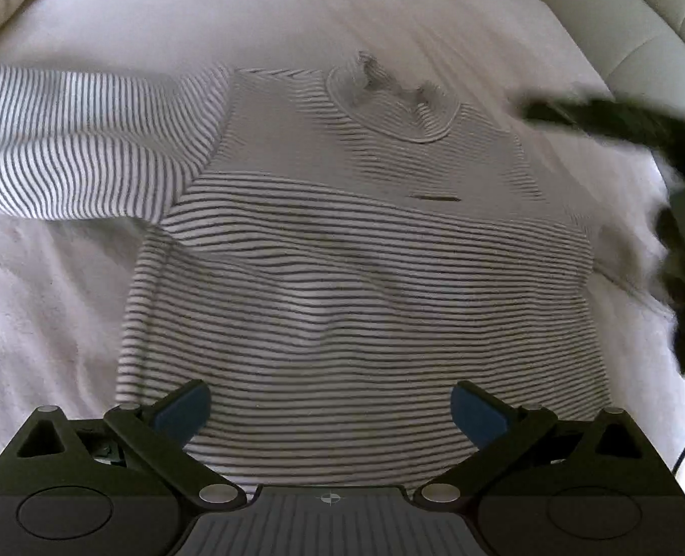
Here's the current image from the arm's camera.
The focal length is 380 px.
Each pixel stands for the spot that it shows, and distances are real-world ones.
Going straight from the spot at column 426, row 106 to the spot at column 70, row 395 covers 39 cm.
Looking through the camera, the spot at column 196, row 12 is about 30 cm away.
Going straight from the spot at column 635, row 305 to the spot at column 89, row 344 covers 59 cm.
